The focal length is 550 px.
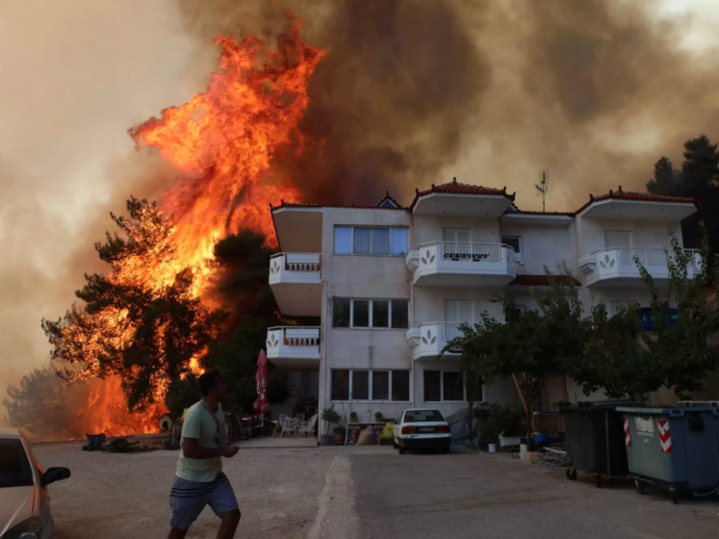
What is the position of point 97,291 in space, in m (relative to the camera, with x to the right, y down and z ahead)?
(-15.59, 1.29, 32.88)

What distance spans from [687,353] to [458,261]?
1223 cm

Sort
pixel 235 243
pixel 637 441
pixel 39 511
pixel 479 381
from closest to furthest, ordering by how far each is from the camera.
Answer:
pixel 39 511 → pixel 637 441 → pixel 479 381 → pixel 235 243

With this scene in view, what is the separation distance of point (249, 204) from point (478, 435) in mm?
33016

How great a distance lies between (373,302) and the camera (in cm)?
2422

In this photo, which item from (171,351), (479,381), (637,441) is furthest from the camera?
(171,351)

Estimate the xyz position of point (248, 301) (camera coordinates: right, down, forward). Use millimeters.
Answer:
(-7697, 2242, 38346)

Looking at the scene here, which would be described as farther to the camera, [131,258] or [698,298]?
[131,258]

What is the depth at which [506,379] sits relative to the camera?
79.0 ft

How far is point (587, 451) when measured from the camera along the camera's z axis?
9545 mm

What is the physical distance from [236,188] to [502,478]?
39.4 metres

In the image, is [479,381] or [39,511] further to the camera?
[479,381]

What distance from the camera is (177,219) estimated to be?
4372 centimetres

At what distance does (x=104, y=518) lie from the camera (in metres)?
7.45

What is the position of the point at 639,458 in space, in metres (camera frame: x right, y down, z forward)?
(4.36, 2.95, 8.57)

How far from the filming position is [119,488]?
1021cm

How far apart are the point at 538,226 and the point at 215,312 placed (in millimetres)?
19371

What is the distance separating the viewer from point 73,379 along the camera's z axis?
113 ft

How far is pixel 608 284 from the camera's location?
24.5 meters

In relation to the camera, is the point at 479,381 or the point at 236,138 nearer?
the point at 479,381

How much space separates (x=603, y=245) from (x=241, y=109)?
3247 centimetres

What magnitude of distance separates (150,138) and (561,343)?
1640 inches

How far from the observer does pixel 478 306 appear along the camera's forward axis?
958 inches
